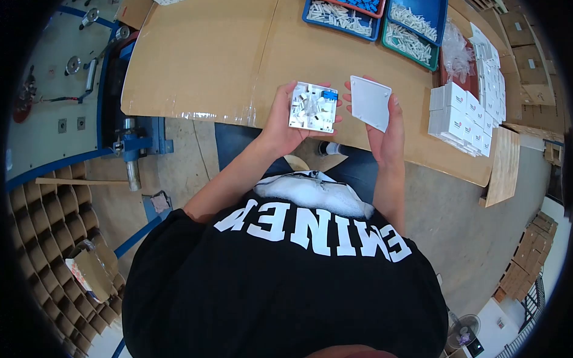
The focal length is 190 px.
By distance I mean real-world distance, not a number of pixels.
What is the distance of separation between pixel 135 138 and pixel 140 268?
4.086ft

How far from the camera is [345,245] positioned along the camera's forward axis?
0.787ft

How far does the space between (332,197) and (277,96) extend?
0.663ft

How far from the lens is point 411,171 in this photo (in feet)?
4.010

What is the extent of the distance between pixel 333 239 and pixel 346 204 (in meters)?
0.092

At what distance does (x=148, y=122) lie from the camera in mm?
1097

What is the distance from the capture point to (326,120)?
339 mm

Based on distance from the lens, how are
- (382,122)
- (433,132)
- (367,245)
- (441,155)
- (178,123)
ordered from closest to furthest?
1. (367,245)
2. (382,122)
3. (433,132)
4. (441,155)
5. (178,123)

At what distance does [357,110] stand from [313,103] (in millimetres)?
86

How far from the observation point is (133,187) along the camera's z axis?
1.046 m

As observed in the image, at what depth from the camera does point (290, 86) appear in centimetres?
28.4

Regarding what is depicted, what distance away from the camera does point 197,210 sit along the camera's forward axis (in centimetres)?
33.1

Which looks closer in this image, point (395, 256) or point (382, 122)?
point (395, 256)

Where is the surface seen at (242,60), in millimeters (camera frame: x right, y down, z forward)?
(-134, -354, 464)

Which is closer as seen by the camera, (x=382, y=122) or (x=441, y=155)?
(x=382, y=122)

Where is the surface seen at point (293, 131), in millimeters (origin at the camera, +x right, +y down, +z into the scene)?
(13, -90, 348)

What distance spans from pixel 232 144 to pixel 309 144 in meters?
0.776

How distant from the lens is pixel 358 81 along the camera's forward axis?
0.273 m

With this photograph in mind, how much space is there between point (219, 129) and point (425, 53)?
2.528 ft

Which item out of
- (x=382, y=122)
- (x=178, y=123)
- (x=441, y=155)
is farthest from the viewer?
(x=178, y=123)

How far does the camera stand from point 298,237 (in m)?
0.229

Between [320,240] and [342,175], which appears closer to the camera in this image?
[320,240]

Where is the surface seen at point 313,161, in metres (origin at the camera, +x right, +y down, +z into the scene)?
(0.187, -0.119, 1.267)
